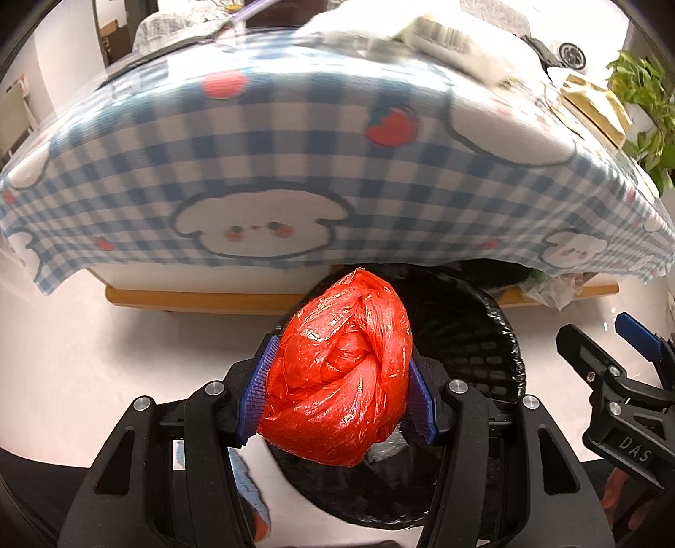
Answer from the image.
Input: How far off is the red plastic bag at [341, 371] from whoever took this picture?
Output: Approx. 8.8 centimeters
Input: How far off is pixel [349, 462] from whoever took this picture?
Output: Approx. 7.7 centimeters
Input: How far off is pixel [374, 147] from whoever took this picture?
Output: Approx. 11.5 centimeters
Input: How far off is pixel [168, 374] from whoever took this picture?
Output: Approx. 43.0 centimeters
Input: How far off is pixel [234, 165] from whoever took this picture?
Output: Approx. 12.0 centimeters
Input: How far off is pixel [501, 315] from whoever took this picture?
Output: Approx. 25.4 centimeters
